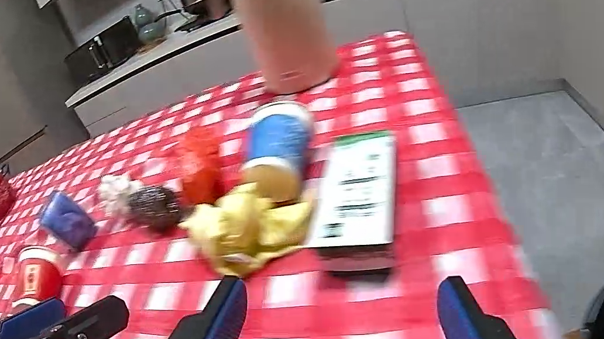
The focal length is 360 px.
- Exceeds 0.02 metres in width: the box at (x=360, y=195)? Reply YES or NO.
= YES
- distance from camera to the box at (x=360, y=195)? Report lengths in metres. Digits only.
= 0.263
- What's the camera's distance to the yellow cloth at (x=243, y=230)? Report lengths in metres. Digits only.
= 0.274
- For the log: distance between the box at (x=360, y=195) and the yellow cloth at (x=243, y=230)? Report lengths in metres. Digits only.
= 0.095
